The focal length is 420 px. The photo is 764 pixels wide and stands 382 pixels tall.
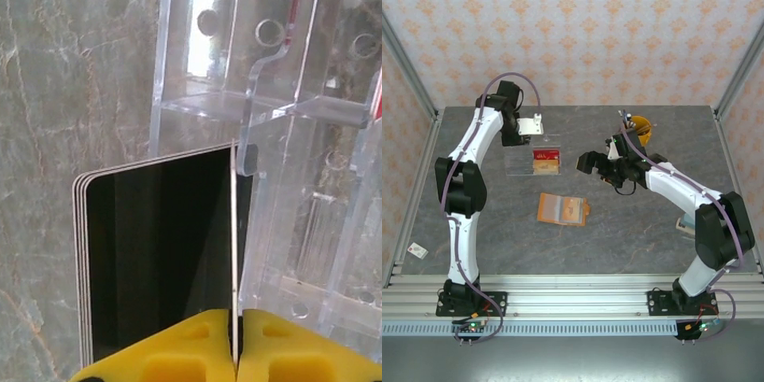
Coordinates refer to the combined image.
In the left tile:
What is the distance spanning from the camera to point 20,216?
0.895ft

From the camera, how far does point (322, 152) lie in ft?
0.598

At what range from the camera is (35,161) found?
0.829 feet

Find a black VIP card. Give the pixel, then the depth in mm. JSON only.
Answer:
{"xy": [160, 249], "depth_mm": 104}

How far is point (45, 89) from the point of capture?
232 mm

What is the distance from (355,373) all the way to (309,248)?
13.9 centimetres

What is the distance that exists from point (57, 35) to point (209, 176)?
15.3 cm

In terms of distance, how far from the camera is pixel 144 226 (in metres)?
0.100

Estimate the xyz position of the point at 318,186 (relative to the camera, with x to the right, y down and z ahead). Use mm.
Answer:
(58, -2, 188)

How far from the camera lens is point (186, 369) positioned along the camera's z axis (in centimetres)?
7.4

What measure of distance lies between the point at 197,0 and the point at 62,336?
230 millimetres

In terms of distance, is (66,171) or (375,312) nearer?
(375,312)

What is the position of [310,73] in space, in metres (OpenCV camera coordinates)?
(0.050, -0.050, 0.173)

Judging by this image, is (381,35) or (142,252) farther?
(381,35)

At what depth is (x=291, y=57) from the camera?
0.174 meters

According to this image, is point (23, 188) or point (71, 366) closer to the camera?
point (23, 188)

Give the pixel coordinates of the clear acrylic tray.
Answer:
[322,240]

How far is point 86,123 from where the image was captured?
0.751ft
